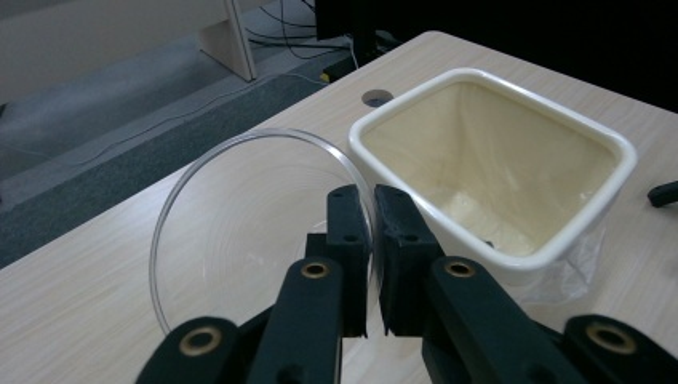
[INFO] the surface at (122,164) depth estimate: 146.6 cm.
[INFO] camera depth of the surface at (335,296): 6.4 cm.
[INFO] camera-to-bin seen at (494,168) distance: 34.4 cm.
[INFO] additional distance the surface at (74,279) beyond the surface at (221,325): 30.2 cm.
[INFO] deeper object, the surface at (520,327) vs the surface at (79,133): The surface at (79,133).
[INFO] the bin seen at (494,168) to the surface at (74,279) straight line: 44.9 cm.
[INFO] the surface at (416,80) camera depth: 56.8 cm.
